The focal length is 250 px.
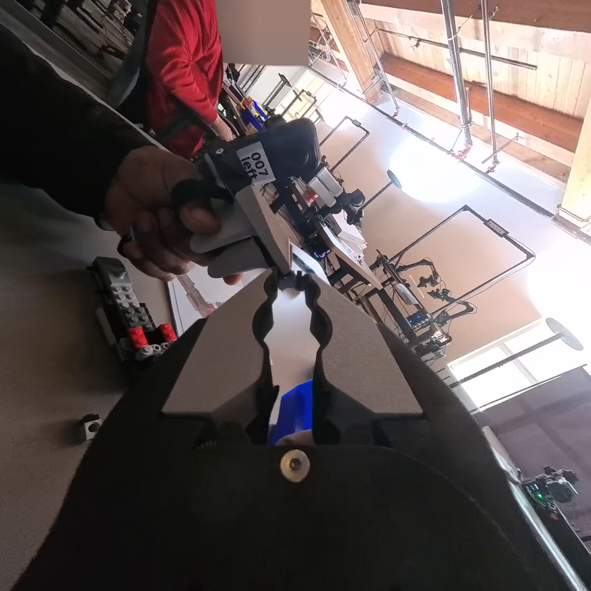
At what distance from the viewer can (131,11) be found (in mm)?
2708

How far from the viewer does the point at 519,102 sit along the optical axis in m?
3.240

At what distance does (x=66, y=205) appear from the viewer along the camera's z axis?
210 millimetres

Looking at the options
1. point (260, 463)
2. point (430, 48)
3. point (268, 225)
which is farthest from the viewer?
point (430, 48)

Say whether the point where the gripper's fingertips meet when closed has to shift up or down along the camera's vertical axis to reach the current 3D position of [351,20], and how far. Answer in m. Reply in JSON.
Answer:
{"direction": "up", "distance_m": 4.989}

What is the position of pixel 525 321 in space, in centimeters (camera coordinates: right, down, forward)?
(281.5, 31.4, 303.0)

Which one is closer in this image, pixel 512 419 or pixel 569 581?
pixel 569 581

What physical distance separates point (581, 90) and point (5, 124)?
4.446m

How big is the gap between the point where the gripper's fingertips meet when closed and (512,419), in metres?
3.618

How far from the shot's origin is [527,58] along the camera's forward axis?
2787 millimetres

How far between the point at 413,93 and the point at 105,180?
6073 mm

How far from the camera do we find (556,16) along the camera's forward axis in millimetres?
2110

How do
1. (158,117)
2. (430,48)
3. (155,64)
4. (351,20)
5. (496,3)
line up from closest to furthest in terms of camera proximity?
1. (155,64)
2. (158,117)
3. (496,3)
4. (430,48)
5. (351,20)

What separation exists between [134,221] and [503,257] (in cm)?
423.6

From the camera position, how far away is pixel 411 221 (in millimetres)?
4252

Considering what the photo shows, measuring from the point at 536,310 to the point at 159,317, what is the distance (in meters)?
4.109

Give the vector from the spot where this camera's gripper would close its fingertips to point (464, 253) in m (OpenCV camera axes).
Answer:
(2.434, -0.591, 3.419)

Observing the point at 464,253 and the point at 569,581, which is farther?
the point at 464,253

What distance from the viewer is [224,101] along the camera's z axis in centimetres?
271.3

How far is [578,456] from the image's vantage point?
2307 millimetres

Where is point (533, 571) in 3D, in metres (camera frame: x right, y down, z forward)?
(0.040, 0.046, 0.042)

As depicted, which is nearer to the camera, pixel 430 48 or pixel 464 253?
pixel 464 253

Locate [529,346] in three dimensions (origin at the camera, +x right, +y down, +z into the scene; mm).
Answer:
(2591, 563, 2740)

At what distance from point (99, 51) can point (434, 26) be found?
4.020m

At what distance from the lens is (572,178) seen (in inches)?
96.47

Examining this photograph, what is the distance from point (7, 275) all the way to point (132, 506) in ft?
0.697

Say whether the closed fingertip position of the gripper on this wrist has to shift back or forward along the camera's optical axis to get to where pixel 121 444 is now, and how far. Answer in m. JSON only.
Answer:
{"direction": "back", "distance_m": 0.096}
